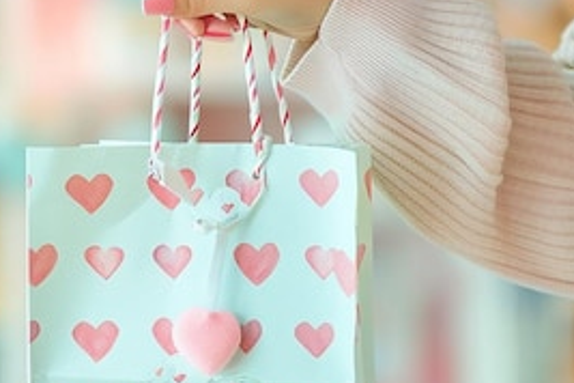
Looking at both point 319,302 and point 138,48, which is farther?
point 138,48

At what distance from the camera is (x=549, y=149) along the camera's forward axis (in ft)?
3.59

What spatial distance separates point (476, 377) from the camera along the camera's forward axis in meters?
5.13

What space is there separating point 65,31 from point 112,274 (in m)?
2.38

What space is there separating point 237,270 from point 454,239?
16cm

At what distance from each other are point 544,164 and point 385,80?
0.38 ft

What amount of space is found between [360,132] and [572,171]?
135 mm

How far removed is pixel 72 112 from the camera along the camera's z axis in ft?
10.8

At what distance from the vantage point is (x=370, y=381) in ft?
3.45

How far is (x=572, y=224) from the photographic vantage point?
1.10m

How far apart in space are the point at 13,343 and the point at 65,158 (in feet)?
7.84

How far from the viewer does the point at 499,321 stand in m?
4.95

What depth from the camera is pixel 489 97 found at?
1.05 metres

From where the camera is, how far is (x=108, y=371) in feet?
3.28

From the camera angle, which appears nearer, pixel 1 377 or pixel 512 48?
pixel 512 48

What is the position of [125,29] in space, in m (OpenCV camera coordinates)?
(-0.29, -0.29, 3.32)

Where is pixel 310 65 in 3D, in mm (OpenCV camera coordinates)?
(13, -72, 1057)

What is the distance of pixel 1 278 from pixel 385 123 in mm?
2437

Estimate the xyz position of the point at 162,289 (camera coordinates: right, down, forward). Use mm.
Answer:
(-68, 53, 999)

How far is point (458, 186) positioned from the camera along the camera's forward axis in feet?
3.52

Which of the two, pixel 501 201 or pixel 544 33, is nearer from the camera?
pixel 501 201
